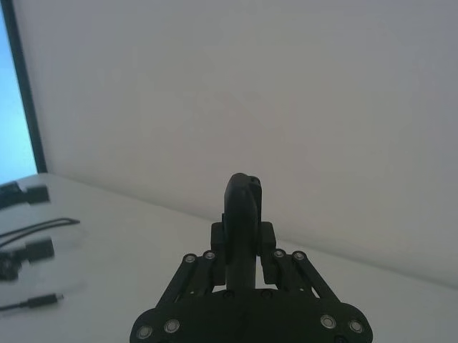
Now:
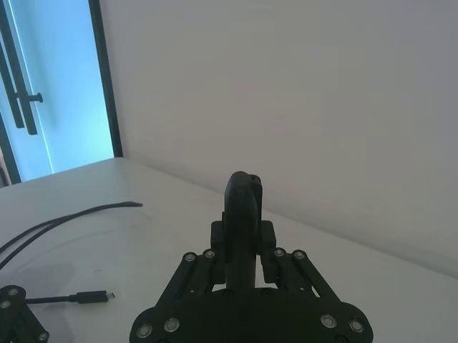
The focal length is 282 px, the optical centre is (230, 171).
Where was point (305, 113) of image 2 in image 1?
[218, 136]
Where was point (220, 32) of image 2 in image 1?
[146, 65]
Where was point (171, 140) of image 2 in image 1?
[100, 156]
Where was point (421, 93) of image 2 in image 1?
[295, 125]
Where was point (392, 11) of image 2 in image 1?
[273, 68]
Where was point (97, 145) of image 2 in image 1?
[13, 159]
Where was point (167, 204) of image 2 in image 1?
[101, 216]
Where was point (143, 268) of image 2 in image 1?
[86, 272]
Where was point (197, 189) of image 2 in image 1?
[128, 201]
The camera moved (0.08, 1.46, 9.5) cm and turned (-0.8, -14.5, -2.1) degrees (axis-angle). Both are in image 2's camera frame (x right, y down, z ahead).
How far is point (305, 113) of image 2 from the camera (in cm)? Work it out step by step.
Match in image 1: (218, 136)
Lens distortion: small
Corrected for the turn = (218, 136) rotated by (0.8, 14.5, 2.1) degrees = (292, 132)
Disparity in y = 132 - 113 = 19 px
Pixels from centre = 132 - 171 = -39 px
Depth = (focal length × move down - pixels from centre × move ahead) / disparity = (282 × 1.46 - (-39) × 9.5) / 19 = (411.72 - (-370.5)) / 19 = 782.22 / 19 = 41.2 cm
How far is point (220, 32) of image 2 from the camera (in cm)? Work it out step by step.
Match in image 1: (146, 65)
Lens distortion: small
Corrected for the turn = (146, 65) rotated by (0.8, 14.5, 2.1) degrees = (223, 63)
Disparity in y = 63 - 32 = 31 px
Pixels from centre = 63 - 171 = -108 px
Depth = (focal length × move down - pixels from centre × move ahead) / disparity = (282 × 1.46 - (-108) × 9.5) / 31 = (411.72 - (-1026)) / 31 = 1437.72 / 31 = 46.4 cm
